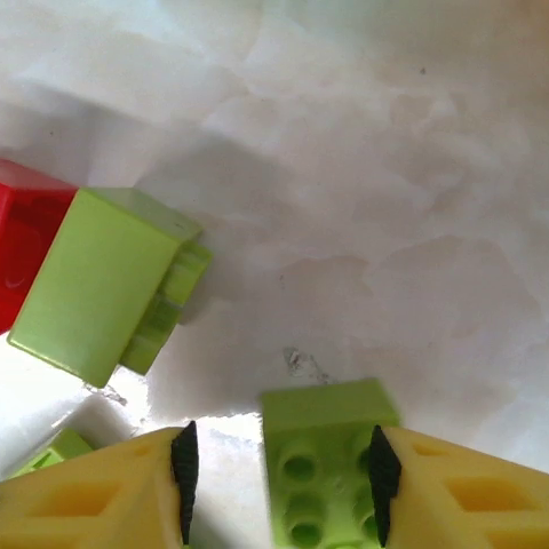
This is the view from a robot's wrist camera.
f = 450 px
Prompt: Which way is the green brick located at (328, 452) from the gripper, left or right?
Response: Right

